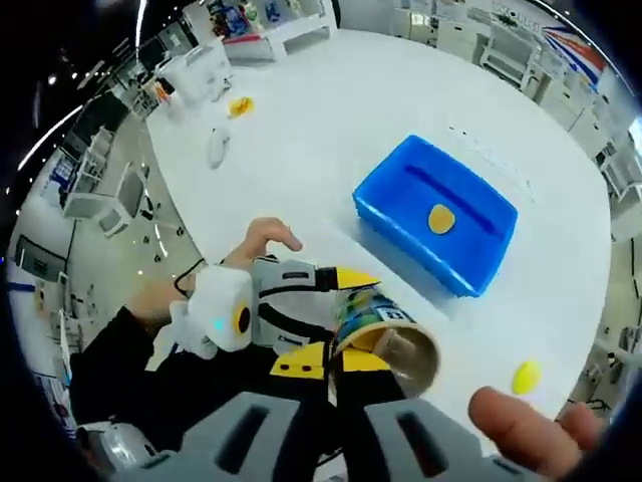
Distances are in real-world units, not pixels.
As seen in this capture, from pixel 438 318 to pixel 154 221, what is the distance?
2041 millimetres

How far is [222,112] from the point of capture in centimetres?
55.4

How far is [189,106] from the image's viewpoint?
0.662m

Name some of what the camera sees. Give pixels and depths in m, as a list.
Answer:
- blue box (433, 214): 0.331 m
- white table (301, 141): 0.434 m

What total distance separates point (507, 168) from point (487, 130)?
0.127 metres

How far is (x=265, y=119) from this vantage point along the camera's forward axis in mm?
487

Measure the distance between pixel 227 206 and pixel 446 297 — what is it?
45.3 cm

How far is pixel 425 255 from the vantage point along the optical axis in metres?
0.260

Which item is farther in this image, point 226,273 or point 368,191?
point 368,191

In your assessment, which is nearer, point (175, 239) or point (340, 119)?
point (340, 119)

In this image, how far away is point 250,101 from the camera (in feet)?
1.724

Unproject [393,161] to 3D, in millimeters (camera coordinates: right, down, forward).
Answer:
(97, -126, 304)

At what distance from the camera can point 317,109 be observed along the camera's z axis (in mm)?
466

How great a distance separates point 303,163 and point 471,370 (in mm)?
501

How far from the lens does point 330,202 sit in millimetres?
372

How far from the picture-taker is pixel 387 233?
311 mm

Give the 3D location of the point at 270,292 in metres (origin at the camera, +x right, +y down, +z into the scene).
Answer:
(-0.064, 0.053, 0.211)

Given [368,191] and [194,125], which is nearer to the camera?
[368,191]
